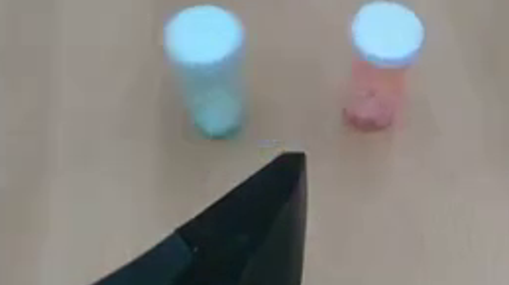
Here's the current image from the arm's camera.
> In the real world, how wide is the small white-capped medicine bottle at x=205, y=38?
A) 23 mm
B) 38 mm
A)
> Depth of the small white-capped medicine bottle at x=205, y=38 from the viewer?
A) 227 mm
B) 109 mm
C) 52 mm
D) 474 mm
A)
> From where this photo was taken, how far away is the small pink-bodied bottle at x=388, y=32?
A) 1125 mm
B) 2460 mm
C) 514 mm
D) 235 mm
D)
